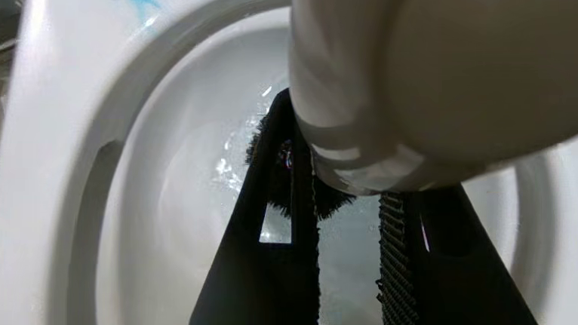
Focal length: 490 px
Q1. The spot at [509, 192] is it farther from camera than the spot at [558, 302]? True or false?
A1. True.

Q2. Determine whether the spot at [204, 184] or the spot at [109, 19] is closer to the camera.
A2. spot at [109, 19]

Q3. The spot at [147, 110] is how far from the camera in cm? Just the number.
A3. 34

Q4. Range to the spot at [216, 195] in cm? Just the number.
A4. 42

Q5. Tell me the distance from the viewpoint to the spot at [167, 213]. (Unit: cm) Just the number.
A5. 40

